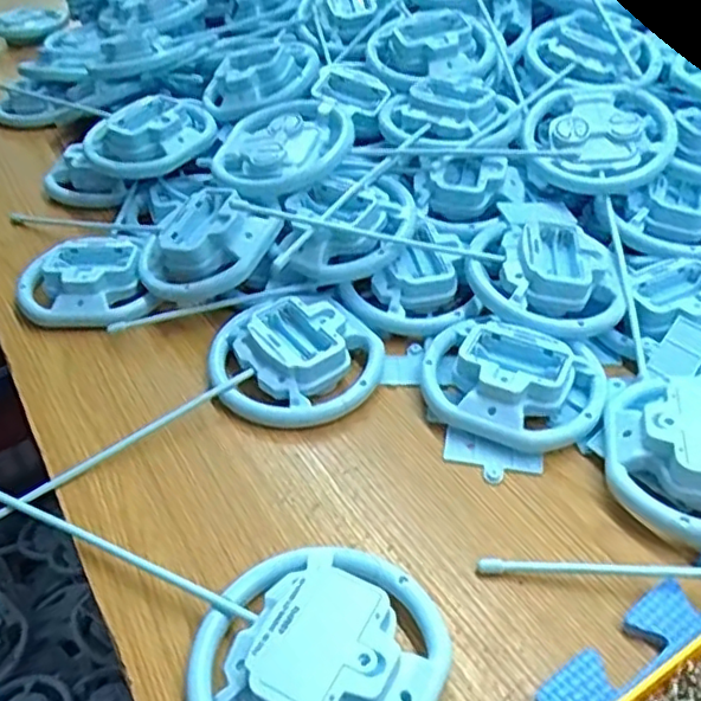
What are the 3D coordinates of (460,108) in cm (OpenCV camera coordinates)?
(8.2, -18.1, 52.4)

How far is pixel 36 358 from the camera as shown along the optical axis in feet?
1.529

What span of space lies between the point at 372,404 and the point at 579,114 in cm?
30.1

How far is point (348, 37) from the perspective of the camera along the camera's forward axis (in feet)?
2.229

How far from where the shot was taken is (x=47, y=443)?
1.305 feet

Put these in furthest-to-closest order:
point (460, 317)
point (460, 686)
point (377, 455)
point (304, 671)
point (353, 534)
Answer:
point (460, 317)
point (377, 455)
point (353, 534)
point (460, 686)
point (304, 671)

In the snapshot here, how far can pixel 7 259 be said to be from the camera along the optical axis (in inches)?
25.00

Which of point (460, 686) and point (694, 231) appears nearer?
point (460, 686)

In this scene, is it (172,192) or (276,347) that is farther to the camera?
(172,192)

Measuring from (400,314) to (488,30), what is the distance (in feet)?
1.037

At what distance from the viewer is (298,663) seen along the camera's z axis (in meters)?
0.263

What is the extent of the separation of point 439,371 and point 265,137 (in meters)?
0.240

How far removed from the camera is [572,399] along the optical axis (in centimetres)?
40.9

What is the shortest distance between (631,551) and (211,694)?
0.675 ft

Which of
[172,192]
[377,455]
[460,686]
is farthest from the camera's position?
[172,192]

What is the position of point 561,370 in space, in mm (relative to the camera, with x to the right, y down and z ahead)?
(120, 11, 396)

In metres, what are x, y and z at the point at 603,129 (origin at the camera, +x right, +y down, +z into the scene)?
(0.190, -0.166, 0.527)

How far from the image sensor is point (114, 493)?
0.368 metres

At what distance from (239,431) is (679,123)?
395 millimetres

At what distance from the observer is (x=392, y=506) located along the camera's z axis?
360mm

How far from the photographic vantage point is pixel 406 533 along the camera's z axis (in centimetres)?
34.8

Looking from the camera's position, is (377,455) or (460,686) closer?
(460,686)

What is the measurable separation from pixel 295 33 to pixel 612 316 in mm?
440
